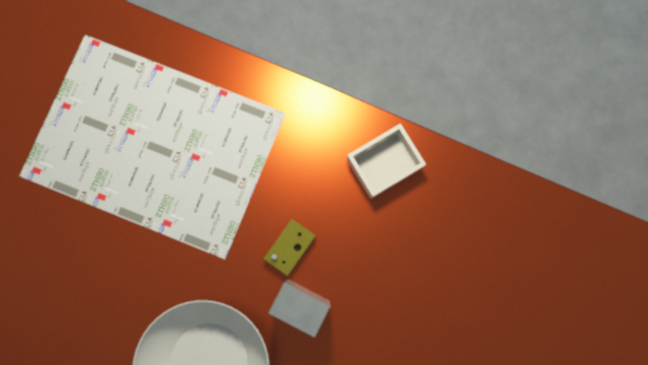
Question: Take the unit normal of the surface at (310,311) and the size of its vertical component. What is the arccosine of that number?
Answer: 0 degrees

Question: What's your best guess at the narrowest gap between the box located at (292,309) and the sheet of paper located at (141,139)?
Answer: 8.6 centimetres

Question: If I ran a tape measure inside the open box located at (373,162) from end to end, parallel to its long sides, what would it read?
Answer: 7.0 centimetres

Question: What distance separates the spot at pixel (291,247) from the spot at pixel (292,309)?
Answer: 10.1 centimetres

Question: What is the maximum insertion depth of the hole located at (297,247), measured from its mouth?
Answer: 1.4 centimetres

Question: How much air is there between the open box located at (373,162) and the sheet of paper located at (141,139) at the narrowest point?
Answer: 9.9 centimetres

